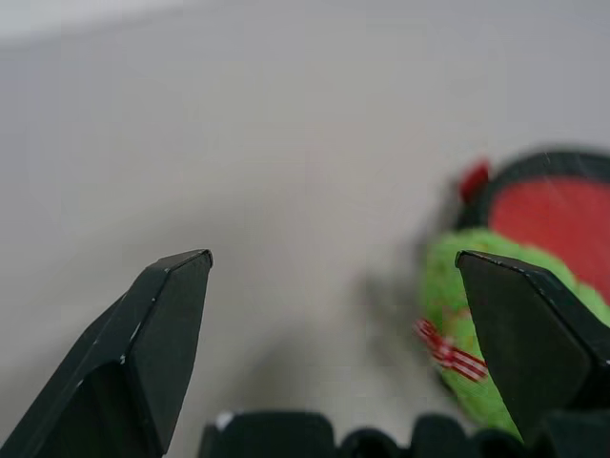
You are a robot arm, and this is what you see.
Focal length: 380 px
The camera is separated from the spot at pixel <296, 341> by 14.5 centimeters.
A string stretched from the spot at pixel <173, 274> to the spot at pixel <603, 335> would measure 7.9 centimeters.
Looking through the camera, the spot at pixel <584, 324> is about 6.4 centimeters away.
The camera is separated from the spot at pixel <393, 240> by 18.5 centimeters.
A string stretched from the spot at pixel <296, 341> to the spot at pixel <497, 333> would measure 8.0 centimeters.
